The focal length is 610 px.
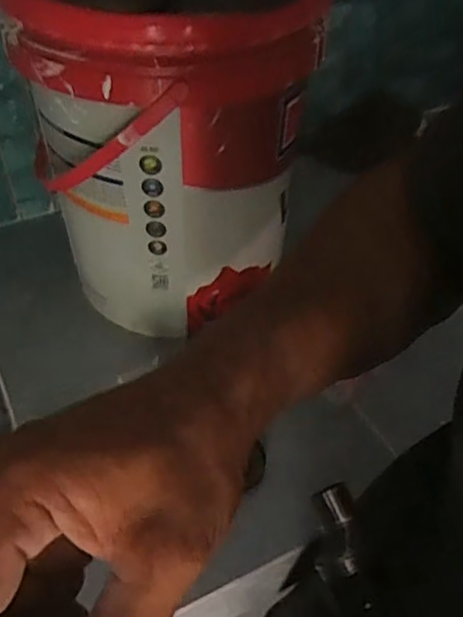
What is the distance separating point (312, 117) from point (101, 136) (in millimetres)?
570

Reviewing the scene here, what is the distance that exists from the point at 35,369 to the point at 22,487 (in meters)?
0.541

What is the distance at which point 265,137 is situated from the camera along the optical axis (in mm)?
590

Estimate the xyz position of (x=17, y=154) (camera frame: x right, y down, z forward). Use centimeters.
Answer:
(-28.8, -20.7, 82.5)

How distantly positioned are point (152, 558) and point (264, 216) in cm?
50.5

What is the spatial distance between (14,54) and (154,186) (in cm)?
16.6

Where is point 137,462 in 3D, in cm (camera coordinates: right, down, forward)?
(-3.1, 5.0, 20.1)

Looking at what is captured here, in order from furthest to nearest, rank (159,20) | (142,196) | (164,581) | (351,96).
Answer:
(351,96) > (142,196) > (159,20) > (164,581)

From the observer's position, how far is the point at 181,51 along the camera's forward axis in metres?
0.476

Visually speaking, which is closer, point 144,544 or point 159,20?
point 144,544

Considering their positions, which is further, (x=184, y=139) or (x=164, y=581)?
(x=184, y=139)

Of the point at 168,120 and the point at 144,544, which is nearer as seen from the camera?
the point at 144,544

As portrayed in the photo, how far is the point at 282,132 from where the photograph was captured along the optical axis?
610 mm

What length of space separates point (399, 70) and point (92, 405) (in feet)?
3.199

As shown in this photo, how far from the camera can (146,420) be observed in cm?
21.5

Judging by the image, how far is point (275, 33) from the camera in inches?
19.95

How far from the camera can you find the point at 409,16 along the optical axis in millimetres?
1006

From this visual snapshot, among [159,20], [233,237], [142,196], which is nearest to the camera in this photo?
[159,20]

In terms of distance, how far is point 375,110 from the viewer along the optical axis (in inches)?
42.30

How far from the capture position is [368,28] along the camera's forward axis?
97.5 centimetres

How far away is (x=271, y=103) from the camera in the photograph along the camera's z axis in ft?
1.851

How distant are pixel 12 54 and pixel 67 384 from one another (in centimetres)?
36.8

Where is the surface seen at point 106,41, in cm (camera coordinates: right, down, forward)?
(-9.5, -20.3, 46.5)
